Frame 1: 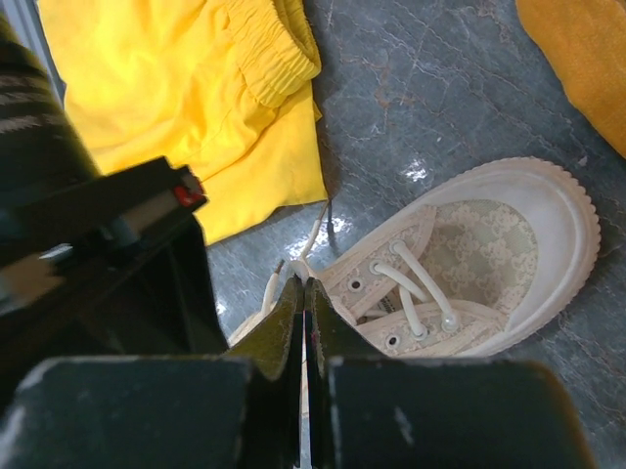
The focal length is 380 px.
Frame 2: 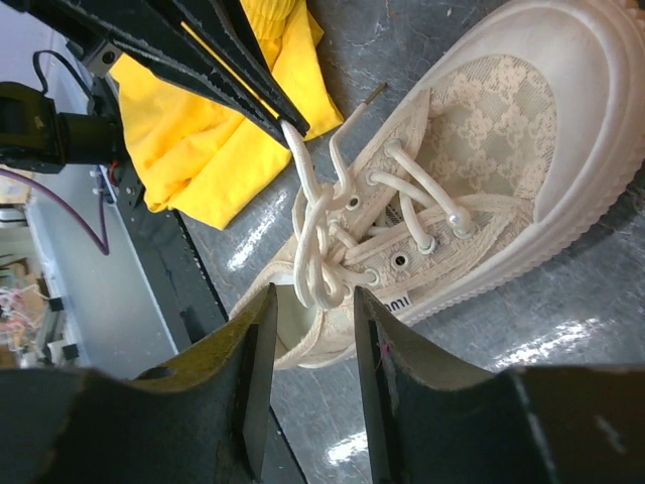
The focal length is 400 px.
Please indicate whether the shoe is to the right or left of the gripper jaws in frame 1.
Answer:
Right
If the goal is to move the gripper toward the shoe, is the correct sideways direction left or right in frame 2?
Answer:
Right
